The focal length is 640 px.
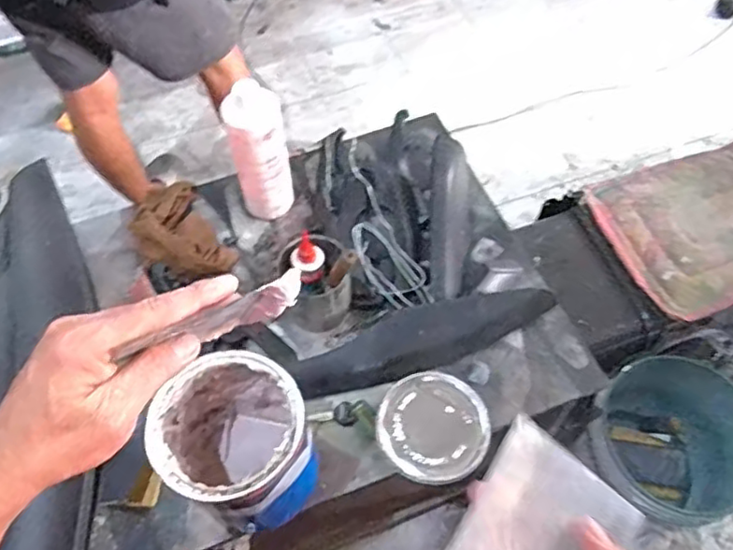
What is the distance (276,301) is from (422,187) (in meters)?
0.765

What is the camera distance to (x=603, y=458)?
1.310m

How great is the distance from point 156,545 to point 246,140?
0.568 m

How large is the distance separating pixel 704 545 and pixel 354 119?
5.394 feet

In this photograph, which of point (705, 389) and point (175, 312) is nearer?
point (175, 312)

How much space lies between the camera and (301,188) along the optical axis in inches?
46.11

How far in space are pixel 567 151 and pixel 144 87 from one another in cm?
155.9

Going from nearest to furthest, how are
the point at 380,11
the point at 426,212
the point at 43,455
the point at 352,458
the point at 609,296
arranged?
the point at 43,455 < the point at 352,458 < the point at 426,212 < the point at 609,296 < the point at 380,11

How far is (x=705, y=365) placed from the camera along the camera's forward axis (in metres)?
1.508

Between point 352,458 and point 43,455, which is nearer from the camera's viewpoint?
point 43,455

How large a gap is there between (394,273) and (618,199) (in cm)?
72.1

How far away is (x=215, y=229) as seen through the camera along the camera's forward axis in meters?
1.088

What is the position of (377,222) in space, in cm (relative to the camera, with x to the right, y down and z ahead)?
(1.8, -8.8, 106.3)

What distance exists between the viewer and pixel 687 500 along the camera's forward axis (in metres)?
1.472

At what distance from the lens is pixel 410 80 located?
2.403 m

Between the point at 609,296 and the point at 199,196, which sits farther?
the point at 609,296

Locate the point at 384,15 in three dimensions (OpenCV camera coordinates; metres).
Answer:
(0.077, -1.100, 2.716)

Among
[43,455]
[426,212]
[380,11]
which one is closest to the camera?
[43,455]

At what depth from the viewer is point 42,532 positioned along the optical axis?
0.831m

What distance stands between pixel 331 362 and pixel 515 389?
0.277 m

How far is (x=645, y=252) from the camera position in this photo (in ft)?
4.596

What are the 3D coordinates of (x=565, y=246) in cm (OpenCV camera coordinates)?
(44.6, -6.4, 143.8)

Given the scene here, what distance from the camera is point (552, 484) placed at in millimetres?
437
